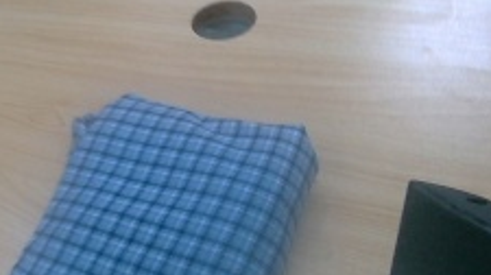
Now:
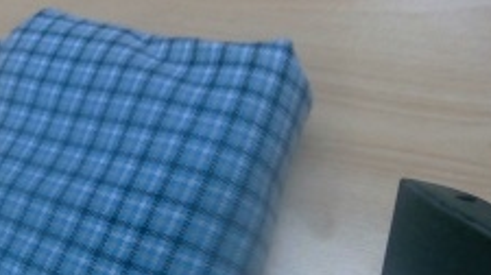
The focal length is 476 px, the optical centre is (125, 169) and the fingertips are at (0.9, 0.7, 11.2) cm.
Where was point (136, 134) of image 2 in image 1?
[198, 178]
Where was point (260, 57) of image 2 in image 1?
[283, 134]
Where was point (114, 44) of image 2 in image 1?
[181, 120]
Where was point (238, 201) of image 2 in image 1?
[268, 223]
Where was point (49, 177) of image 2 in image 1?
[134, 204]
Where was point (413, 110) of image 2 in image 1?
[392, 180]
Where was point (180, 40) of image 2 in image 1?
[227, 120]
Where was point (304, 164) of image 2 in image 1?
[312, 213]
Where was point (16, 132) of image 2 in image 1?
[108, 175]
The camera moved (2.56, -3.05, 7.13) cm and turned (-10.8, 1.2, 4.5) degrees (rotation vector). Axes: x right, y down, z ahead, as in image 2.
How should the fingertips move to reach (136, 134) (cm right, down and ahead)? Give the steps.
Same point in image 1: (198, 178)
Lens distortion: small
Corrected for the turn = (198, 178) rotated by (10.8, -1.2, -4.5) degrees = (186, 82)
Shift in y = 82 - 134 = -52 px
Pixels from centre = 82 - 169 = -87 px
Depth = (focal length × move down - pixels from centre × move ahead) / shift = (476 × (-3.05) - (-87) × 7.13) / (-52) = (-1451.8 - (-620.31)) / (-52) = -831.49 / (-52) = 16.0 cm
Right of the camera = (x - centre x) × depth / focal length = (136 - 125) × 16.0 / 476 = 0.4 cm
Down from the camera = (y - centre y) × depth / focal length = (134 - 169) × 16.0 / 476 = -1.2 cm
From the fingertips = (right, down, depth) - fingertips = (0.4, -1.2, 16.0) - (0.9, 0.7, 11.2) = (-0.5, -1.9, 4.8) cm
Is that point where the fingertips would close? no
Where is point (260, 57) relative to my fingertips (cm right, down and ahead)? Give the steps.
Same point in image 1: (283, 134)
Lens distortion: small
Corrected for the turn = (283, 134) rotated by (10.8, -1.2, -4.5) degrees = (270, 30)
Shift in y = 30 - 57 = -27 px
Pixels from centre = 30 - 169 = -139 px
Depth = (focal length × move down - pixels from centre × move ahead) / shift = (476 × (-3.05) - (-139) × 7.13) / (-27) = (-1451.8 - (-991.07)) / (-27) = -460.73 / (-27) = 17.1 cm
Right of the camera = (x - centre x) × depth / focal length = (260 - 125) × 17.1 / 476 = 4.8 cm
Down from the camera = (y - centre y) × depth / focal length = (57 - 169) × 17.1 / 476 = -4.0 cm
From the fingertips = (right, down, depth) - fingertips = (4.8, -4.0, 17.1) - (0.9, 0.7, 11.2) = (3.9, -4.7, 5.9) cm
Is that point where the fingertips would close? no
